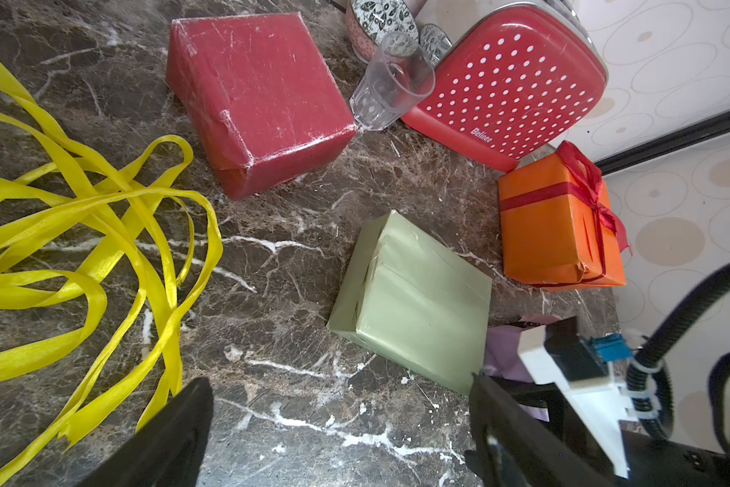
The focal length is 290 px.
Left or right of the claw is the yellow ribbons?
Left.
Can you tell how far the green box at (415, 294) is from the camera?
Approximately 29.4 cm.
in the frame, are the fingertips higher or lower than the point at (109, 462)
Higher.
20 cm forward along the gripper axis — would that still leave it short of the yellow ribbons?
No.
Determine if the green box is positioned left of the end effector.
No.
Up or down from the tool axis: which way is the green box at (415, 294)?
Down.
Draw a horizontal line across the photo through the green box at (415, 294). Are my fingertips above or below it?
Below.
